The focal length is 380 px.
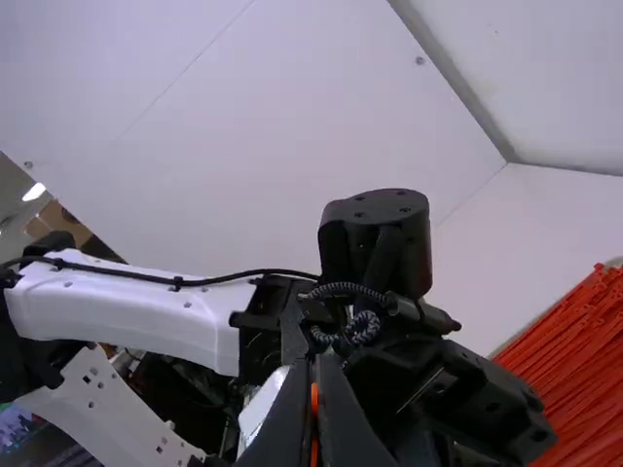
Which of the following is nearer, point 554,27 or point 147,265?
point 554,27

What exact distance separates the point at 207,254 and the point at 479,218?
57.8cm

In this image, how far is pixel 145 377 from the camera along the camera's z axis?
196.5cm

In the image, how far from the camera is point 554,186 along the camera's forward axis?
67.4cm

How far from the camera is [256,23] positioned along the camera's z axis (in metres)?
0.738

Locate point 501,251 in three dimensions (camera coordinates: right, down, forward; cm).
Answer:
(31.9, 2.3, 64.2)

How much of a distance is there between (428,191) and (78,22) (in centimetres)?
77.4

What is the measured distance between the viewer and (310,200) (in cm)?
83.2

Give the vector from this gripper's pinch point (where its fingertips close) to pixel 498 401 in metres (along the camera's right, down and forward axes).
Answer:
(0.086, 0.041, 0.082)

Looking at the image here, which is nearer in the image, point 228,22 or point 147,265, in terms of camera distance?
point 228,22

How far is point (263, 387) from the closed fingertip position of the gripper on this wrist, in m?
0.082

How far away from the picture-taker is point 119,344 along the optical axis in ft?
0.985

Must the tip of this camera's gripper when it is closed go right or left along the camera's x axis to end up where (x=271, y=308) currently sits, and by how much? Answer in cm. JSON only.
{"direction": "left", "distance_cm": 3.1}

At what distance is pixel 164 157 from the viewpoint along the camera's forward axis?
785mm

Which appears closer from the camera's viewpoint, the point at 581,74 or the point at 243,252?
the point at 581,74

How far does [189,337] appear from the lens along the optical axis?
0.281m

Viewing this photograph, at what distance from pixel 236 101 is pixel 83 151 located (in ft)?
1.074

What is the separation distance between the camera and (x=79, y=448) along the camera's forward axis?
89.8cm

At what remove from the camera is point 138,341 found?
0.294 meters

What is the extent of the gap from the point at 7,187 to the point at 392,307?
464.7 centimetres

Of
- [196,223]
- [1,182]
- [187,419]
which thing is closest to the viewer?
[196,223]

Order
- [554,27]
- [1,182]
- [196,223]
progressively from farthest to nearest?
[1,182] > [196,223] > [554,27]

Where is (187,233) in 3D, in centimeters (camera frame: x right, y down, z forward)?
(-27.1, -1.1, 82.7)

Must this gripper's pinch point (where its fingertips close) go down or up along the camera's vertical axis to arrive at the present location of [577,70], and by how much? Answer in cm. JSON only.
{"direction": "up", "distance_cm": 26.9}

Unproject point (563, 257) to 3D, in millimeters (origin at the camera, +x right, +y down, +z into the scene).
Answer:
(355, 27, 536)

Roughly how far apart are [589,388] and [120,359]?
1.991m

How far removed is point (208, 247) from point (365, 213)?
65.8 centimetres
